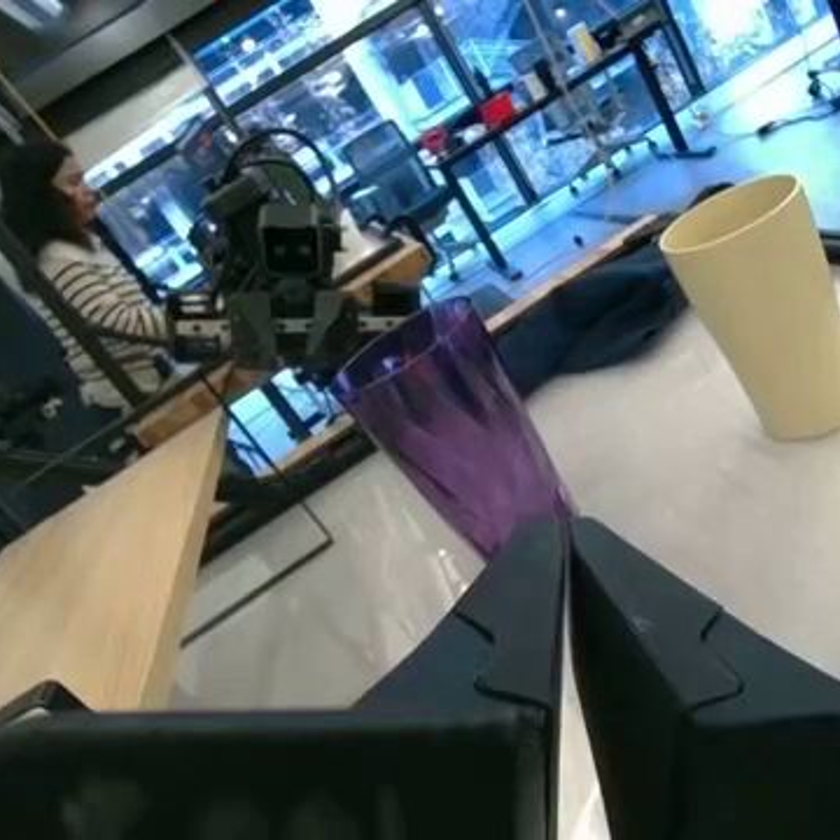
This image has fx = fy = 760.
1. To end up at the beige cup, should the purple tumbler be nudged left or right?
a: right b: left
a: right
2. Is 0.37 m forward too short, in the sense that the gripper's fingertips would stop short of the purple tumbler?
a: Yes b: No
b: No
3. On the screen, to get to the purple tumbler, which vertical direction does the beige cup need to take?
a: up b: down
b: down
